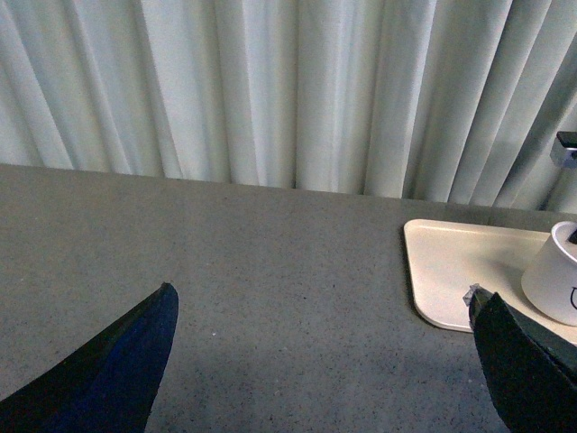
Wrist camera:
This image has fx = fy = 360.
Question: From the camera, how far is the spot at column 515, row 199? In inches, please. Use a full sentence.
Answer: The depth of the spot at column 515, row 199 is 25.8 inches.

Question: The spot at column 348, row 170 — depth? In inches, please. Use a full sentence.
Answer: From the lens, the spot at column 348, row 170 is about 27.2 inches away.

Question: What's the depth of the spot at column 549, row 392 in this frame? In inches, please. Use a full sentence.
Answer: The distance from the camera to the spot at column 549, row 392 comes out to 2.8 inches.

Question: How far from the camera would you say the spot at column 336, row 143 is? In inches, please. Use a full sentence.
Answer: The spot at column 336, row 143 has a depth from the camera of 25.6 inches.

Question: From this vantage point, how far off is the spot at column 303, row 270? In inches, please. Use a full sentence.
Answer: From where the picture was taken, the spot at column 303, row 270 is about 19.4 inches away.

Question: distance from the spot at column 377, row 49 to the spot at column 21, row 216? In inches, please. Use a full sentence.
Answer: The spot at column 377, row 49 and the spot at column 21, row 216 sit about 25.5 inches from each other.

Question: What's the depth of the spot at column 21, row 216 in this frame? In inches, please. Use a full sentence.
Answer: From the viewpoint of this photo, the spot at column 21, row 216 is 23.8 inches away.

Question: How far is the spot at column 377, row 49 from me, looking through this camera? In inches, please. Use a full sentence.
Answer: Along the camera's viewing axis, the spot at column 377, row 49 is 22.2 inches out.

